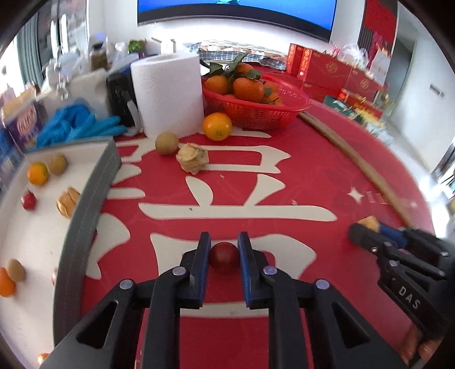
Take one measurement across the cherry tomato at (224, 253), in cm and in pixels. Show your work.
Real size ≈ 2.1 cm
Endpoints: (224, 241), (224, 274)
Apparent size = 274 - 241 = 33 px
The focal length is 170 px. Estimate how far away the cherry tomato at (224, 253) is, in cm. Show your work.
Depth = focal length × real size / apparent size = 170 × 2.1 / 33 = 10.8 cm
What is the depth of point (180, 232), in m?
0.132
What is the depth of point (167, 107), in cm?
16.7
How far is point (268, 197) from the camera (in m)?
0.159
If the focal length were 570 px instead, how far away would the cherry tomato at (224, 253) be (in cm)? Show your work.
Depth = focal length × real size / apparent size = 570 × 2.1 / 33 = 36.3 cm
